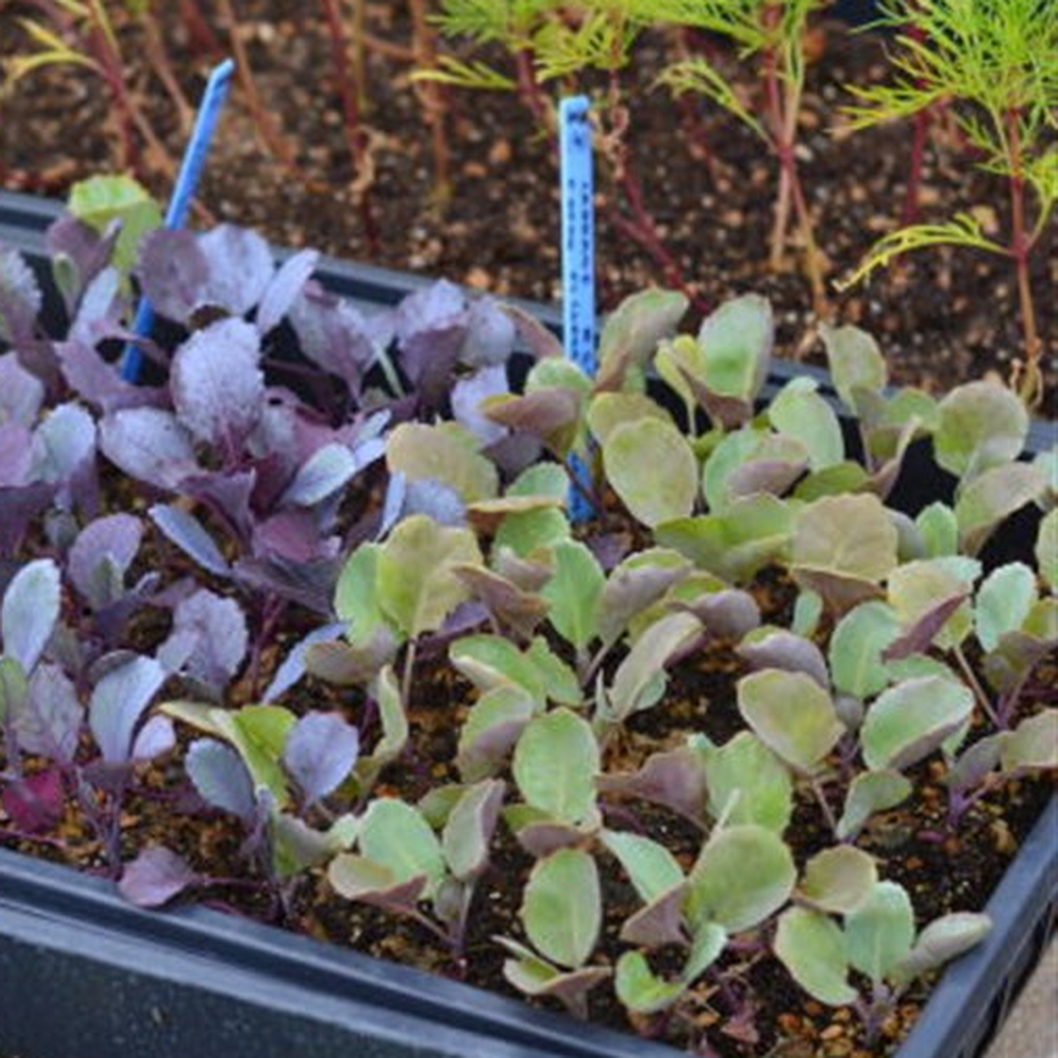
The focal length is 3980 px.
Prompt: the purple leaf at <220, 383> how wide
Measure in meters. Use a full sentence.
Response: A gripper closing on the purple leaf at <220, 383> needs an opening of about 0.023 meters.

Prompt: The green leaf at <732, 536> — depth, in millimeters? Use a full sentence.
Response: The camera is separated from the green leaf at <732, 536> by 957 millimeters.

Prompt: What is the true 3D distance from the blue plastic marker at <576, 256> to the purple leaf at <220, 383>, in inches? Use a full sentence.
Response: The blue plastic marker at <576, 256> and the purple leaf at <220, 383> are 3.7 inches apart.

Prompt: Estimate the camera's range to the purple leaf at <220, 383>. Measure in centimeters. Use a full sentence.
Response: The estimated depth of the purple leaf at <220, 383> from the camera is 98.1 centimeters.

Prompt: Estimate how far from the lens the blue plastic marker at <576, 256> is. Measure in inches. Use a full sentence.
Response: Relative to the camera, the blue plastic marker at <576, 256> sits at a depth of 39.1 inches.

